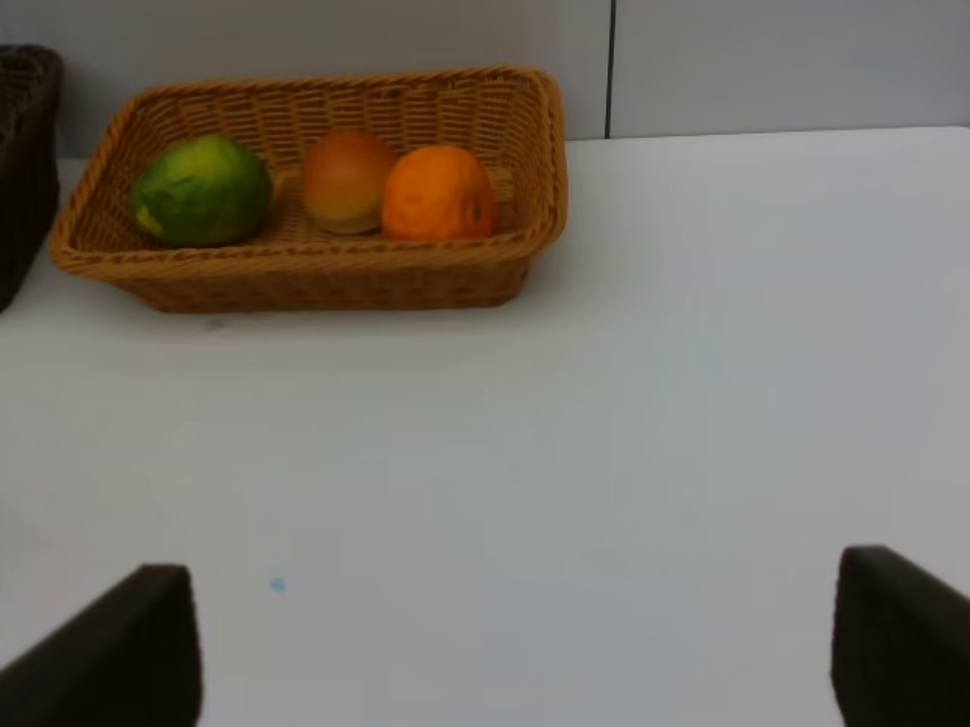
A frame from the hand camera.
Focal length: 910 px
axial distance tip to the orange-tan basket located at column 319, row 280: 17 in
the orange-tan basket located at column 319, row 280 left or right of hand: left
